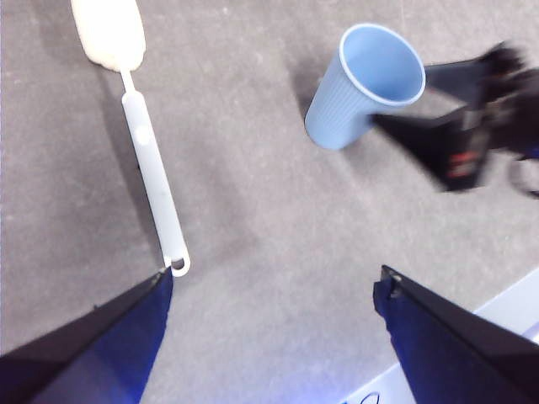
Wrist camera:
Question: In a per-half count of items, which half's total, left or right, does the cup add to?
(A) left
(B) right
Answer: B

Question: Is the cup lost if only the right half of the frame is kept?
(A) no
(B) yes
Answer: A

